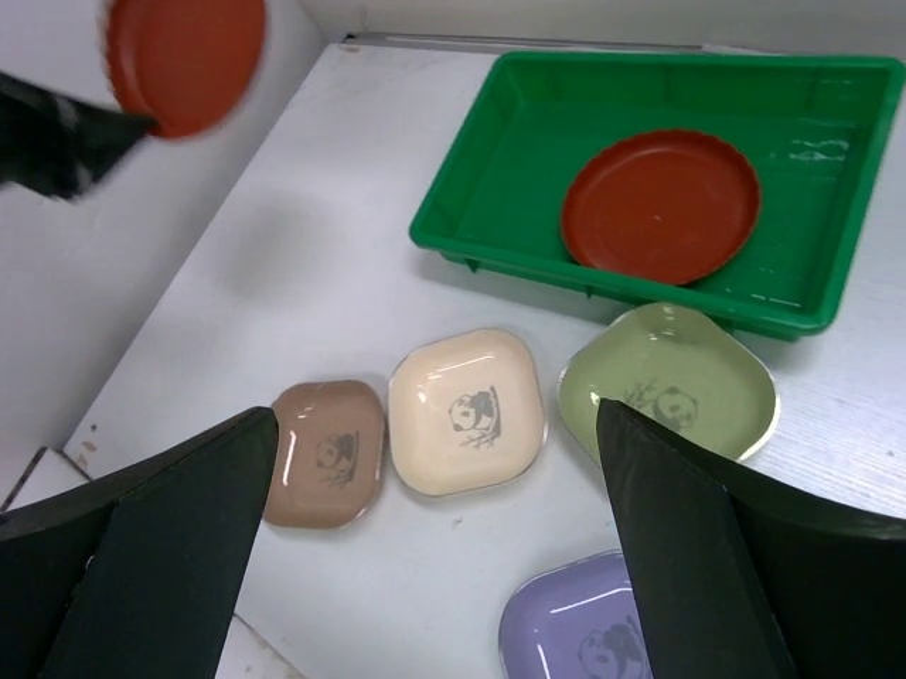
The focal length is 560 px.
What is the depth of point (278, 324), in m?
0.66
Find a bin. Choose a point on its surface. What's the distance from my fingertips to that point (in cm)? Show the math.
Where the fingertips would meet: pixel (436, 416), depth ~ 14.9 cm
Bin: pixel (595, 105), depth ~ 59.7 cm
Ahead = object depth - fingertip depth = 59.7 - 14.9 = 44.8 cm
Right of the fingertips ~ 15.5 cm
Down from the fingertips ~ -27.5 cm
Distance = sqrt(ahead**2 + right**2 + down**2) = sqrt(44.8**2 + 15.5**2 + (-27.5)**2) = 54.8 cm
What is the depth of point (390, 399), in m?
0.52
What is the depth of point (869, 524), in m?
0.07
